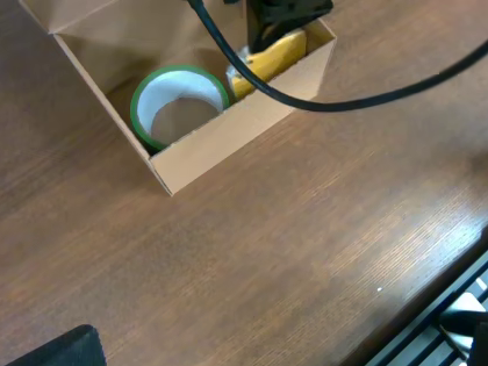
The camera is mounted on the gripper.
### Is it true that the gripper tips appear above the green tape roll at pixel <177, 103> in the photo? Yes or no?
No.

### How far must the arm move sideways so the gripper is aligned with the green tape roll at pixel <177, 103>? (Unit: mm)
I'd say 121 millimeters to the left.

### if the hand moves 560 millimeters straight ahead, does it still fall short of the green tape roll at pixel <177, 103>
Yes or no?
no

